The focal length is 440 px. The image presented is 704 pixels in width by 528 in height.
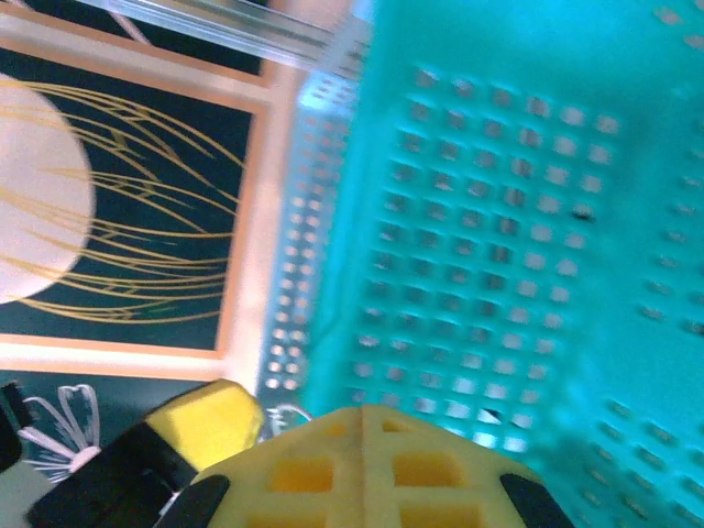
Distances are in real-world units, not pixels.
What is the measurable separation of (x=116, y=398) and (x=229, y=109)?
1.264 feet

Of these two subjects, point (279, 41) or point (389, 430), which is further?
point (279, 41)

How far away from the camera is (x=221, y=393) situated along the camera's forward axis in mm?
208

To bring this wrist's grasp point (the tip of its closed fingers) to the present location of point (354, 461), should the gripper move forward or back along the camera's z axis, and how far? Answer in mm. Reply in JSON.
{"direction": "back", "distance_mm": 26}

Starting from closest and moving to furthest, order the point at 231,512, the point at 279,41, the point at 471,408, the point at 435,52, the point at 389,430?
the point at 231,512 → the point at 389,430 → the point at 435,52 → the point at 471,408 → the point at 279,41

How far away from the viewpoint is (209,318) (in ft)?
1.83

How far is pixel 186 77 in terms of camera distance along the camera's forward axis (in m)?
0.50

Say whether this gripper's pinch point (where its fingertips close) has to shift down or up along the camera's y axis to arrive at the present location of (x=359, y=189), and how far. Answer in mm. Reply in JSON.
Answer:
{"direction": "up", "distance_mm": 62}

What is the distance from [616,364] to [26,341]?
58.6cm

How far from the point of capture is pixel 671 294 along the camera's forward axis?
14.1cm

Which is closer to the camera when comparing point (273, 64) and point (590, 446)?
point (590, 446)

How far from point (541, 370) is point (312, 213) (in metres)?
0.27

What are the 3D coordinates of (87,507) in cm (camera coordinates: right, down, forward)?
(-11.8, 10.7, 19.2)

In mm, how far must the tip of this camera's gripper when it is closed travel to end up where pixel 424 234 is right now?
83

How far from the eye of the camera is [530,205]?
0.16m

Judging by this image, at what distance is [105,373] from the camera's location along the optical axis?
1.743ft

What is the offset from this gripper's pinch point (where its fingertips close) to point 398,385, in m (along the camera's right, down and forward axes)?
(0.016, 0.010, 0.072)

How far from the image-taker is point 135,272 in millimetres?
524

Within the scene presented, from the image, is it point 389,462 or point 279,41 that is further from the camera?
point 279,41

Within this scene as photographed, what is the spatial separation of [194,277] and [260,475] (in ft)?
1.69

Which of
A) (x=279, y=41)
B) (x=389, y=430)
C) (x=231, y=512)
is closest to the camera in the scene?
(x=231, y=512)

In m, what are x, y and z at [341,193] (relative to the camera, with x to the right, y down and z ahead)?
(-0.004, -0.027, 0.158)

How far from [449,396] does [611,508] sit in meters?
0.07

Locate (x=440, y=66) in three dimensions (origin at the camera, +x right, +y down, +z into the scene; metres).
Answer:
(0.030, -0.068, 0.145)

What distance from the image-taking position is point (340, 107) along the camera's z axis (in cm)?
38.6

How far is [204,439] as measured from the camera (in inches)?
8.49

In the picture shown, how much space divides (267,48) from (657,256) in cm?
49.1
